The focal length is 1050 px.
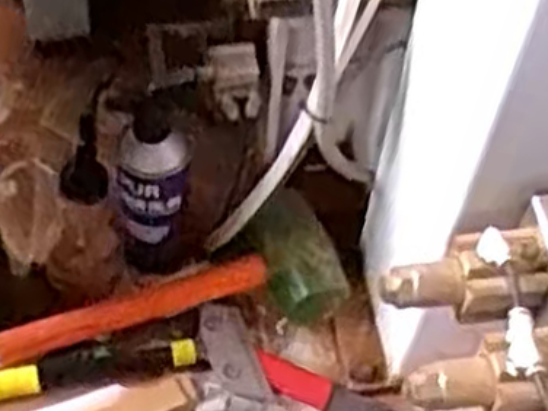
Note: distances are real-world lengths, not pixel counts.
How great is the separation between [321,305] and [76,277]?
0.228 m

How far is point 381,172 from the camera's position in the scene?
35.36 inches

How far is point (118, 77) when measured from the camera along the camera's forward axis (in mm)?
1095

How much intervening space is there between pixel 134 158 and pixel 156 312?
0.519ft

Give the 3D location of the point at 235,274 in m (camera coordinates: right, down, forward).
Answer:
(-0.036, 0.064, 0.962)

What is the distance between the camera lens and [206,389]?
93.9 cm

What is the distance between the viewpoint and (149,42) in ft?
3.189

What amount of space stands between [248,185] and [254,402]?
198 millimetres

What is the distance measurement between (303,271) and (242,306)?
0.247 ft

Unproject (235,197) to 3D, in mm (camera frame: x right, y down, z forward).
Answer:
(-37, -7, 981)

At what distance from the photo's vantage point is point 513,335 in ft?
2.042

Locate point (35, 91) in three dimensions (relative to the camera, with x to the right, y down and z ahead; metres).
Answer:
(-0.258, -0.123, 1.132)

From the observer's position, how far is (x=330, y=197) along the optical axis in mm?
1045

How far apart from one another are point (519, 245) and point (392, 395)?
0.962 ft

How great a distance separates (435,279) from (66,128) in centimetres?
53.7

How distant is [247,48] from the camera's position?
92.3 centimetres

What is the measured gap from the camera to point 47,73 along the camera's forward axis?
1.142 m

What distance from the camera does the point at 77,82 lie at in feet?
3.682
